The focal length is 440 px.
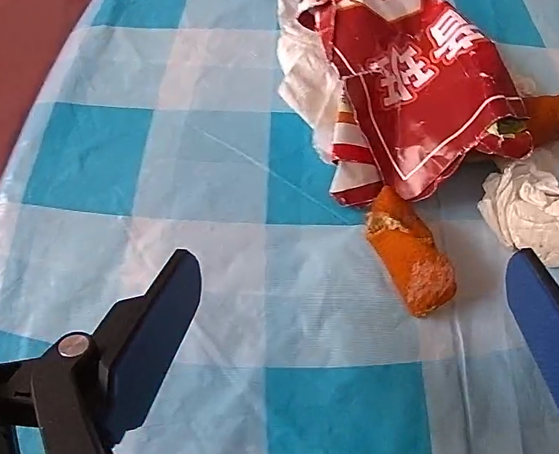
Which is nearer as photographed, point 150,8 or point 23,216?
point 23,216

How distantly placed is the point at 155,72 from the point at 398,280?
15.4 centimetres

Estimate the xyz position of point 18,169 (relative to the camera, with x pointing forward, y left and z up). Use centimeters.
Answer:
(18.6, 12.6, 2.1)

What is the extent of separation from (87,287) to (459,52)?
18.6 centimetres

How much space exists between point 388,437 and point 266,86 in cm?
16.3

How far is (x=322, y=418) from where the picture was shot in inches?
5.66

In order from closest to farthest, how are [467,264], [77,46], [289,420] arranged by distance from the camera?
[289,420] < [467,264] < [77,46]

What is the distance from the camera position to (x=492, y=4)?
0.234 metres

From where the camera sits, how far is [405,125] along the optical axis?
7.18 inches

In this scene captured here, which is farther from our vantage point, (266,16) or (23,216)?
(266,16)

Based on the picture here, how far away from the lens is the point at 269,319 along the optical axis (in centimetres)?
16.0

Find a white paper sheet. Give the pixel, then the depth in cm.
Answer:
[304,59], 19.1 cm

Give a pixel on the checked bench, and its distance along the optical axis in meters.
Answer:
(282,424), 0.143 meters

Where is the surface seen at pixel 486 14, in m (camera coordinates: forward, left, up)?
(0.229, -0.128, 0.129)

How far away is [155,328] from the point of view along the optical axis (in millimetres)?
90

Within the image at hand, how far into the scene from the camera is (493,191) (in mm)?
169

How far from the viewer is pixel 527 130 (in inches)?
6.15

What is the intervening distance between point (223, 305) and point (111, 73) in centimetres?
13.4

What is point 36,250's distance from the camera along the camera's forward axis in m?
0.170
